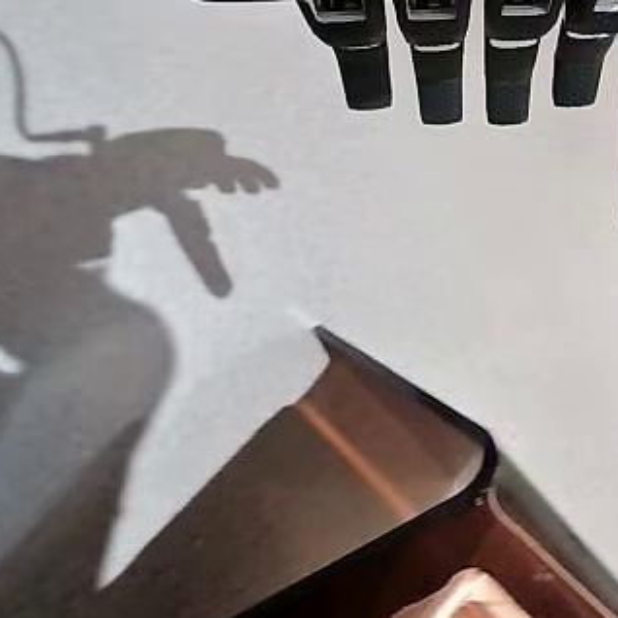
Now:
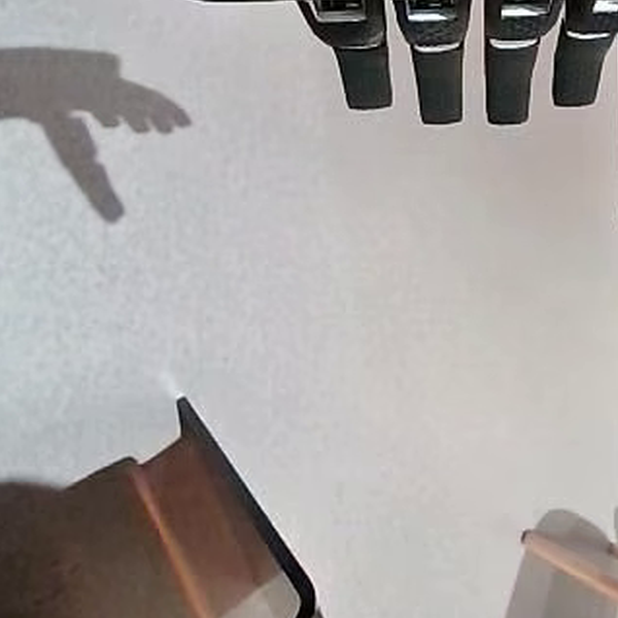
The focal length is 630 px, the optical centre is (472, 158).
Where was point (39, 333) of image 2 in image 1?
[158, 300]
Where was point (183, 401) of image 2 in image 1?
[319, 328]
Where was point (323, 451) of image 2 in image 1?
[472, 343]
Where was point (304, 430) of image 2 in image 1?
[446, 328]
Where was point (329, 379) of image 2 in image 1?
[453, 275]
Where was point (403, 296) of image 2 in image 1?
[497, 176]
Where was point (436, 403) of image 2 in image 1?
[567, 271]
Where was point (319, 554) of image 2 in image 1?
[503, 438]
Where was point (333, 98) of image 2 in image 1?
out of view
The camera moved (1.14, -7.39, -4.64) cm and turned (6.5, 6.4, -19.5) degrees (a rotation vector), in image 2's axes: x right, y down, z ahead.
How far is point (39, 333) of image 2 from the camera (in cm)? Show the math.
In image 1: (158, 300)
Lens distortion: small
Corrected for the turn = (158, 300) rotated by (-6.5, -6.4, 19.5) degrees = (11, 251)
Shift in y = 251 - 333 = -82 px
Pixels from centre = 251 - 158 = 93 px
Depth = (focal length * move down - pixels from centre * move ahead) / shift = (630 * (-7.39) - 93 * (-4.64)) / (-82) = (-4655.7 - (-431.52)) / (-82) = -4224.18 / (-82) = 51.5 cm
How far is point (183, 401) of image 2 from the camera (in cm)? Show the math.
In image 1: (319, 328)
Lens distortion: small
Corrected for the turn = (319, 328) rotated by (-6.5, -6.4, 19.5) degrees = (172, 336)
Shift in y = 336 - 401 = -65 px
Pixels from centre = 336 - 158 = 178 px
Depth = (focal length * move down - pixels from centre * move ahead) / shift = (630 * (-7.39) - 178 * (-4.64)) / (-65) = (-4655.7 - (-825.92)) / (-65) = -3829.78 / (-65) = 58.9 cm
